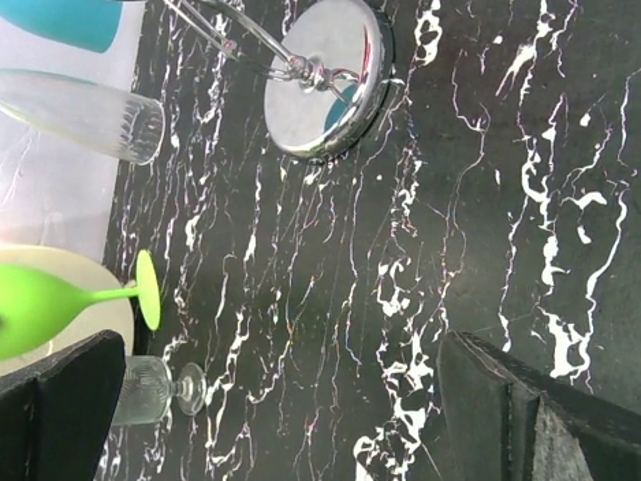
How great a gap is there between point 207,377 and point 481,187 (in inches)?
13.77

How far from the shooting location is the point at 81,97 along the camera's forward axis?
0.392 m

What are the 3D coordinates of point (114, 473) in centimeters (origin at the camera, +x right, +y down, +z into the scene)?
(-27.1, 30.5, 67.6)

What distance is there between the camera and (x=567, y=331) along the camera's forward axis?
30.3 cm

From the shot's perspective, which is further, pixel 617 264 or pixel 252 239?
pixel 252 239

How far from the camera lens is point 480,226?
1.168ft

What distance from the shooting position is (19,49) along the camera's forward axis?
2.482 feet

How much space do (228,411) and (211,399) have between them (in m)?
0.035

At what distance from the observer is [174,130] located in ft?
2.309

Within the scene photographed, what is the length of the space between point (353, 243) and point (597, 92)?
0.200m

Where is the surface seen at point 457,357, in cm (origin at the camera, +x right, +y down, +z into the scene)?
(3.4, 2.9, 13.1)

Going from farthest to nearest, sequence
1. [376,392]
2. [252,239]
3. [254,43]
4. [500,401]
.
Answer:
[254,43] > [252,239] > [376,392] > [500,401]

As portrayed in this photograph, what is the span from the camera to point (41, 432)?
0.314 feet

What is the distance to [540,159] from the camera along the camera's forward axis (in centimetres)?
33.4

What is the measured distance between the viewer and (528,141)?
34.2 centimetres

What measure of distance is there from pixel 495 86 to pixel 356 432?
265 mm

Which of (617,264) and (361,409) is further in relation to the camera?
(361,409)

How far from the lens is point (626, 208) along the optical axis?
0.293m

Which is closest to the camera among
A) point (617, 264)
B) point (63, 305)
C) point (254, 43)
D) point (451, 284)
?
point (617, 264)

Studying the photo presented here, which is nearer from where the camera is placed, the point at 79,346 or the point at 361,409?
the point at 79,346

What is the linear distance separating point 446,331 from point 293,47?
0.962ft

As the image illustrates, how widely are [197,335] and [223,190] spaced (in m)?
0.162

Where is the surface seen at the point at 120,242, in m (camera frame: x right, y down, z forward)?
(-0.290, 0.003, 0.776)
